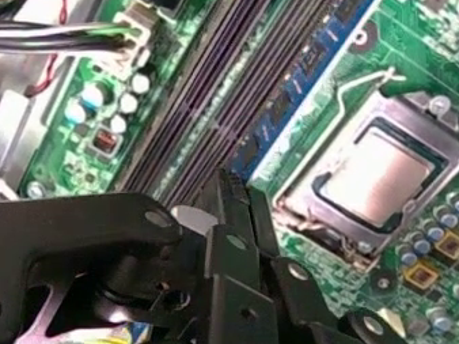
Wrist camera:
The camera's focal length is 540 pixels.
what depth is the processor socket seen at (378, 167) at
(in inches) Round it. 8 in
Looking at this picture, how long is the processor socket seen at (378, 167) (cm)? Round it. 7 cm
